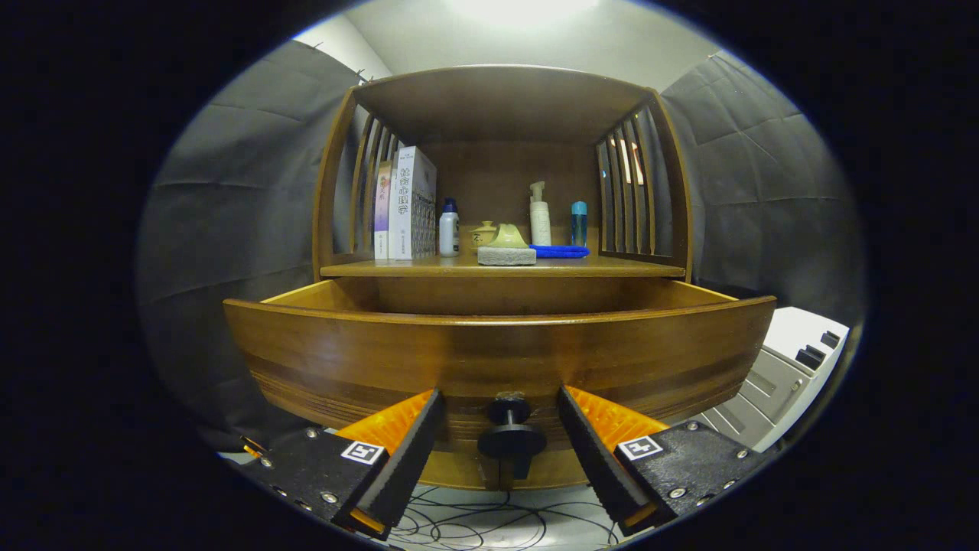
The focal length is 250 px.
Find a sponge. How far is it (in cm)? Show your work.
Position in the image: (491, 255)
Edges: (477, 255), (535, 255)
Apparent size = 535 − 477 = 58 px
True size ≈ 7.1 cm
Distance = focal length × true size ÷ apparent size = 250 × 7.1 ÷ 58 = 30.6 cm
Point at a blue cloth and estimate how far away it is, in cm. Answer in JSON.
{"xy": [545, 251], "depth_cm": 46.3}
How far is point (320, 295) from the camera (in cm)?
26.9
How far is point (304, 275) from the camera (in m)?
0.71
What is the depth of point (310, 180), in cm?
71.7
